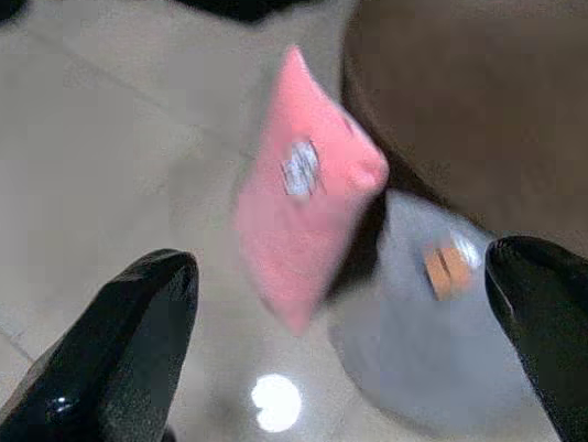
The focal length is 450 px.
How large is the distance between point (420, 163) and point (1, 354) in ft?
2.70

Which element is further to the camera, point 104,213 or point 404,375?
point 104,213

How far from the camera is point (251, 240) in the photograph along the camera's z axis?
2.724 feet

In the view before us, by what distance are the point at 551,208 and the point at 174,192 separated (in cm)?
74.3

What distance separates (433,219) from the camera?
19.81 inches

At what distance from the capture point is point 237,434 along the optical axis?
2.505 feet

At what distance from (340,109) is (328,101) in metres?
0.03

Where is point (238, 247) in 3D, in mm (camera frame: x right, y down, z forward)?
(-114, 54, 916)

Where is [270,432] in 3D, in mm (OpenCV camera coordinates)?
(-40, 358, 762)

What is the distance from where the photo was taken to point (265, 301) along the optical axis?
866mm

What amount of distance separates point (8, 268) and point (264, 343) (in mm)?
555

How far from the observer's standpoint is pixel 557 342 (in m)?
0.08

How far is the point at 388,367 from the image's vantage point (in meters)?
0.61

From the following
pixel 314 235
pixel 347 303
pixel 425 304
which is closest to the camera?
pixel 425 304

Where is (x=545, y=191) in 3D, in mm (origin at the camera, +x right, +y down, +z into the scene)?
(289, -34, 497)

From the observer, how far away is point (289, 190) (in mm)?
693

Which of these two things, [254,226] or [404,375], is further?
[254,226]

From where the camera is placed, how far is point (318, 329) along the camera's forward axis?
2.739 feet

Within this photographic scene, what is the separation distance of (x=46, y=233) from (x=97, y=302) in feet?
3.31

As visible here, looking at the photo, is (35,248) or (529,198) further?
(35,248)

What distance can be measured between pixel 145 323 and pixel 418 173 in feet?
1.75

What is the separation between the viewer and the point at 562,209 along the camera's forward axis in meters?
0.49

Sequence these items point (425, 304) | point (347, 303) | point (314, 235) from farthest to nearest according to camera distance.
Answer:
point (347, 303) → point (314, 235) → point (425, 304)
